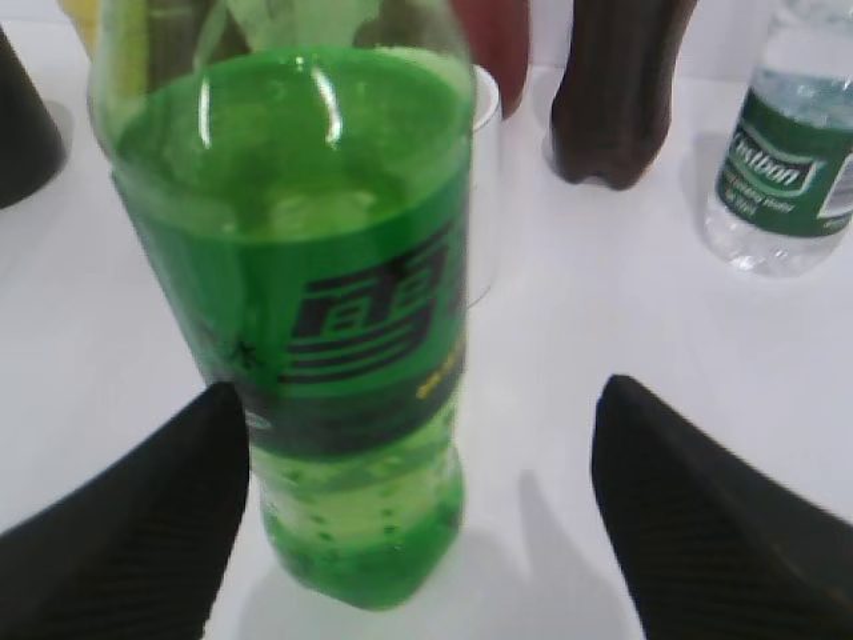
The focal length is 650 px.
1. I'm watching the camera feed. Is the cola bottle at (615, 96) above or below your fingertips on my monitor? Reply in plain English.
The cola bottle at (615, 96) appears above the fingertips in the image.
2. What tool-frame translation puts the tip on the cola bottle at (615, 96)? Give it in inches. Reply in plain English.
Reaching the cola bottle at (615, 96) means the fingers travel 3.2 in to the right, 1.4 in up and 6.9 in forward.
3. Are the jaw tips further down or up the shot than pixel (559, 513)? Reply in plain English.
The jaw tips are further up in the shot.
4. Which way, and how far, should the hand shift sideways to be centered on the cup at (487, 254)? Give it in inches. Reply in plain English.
Seen from the wrist camera, the cup at (487, 254) is offset from the fingertips by 1.0 in to the right.
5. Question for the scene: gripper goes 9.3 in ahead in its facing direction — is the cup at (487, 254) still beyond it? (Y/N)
N.
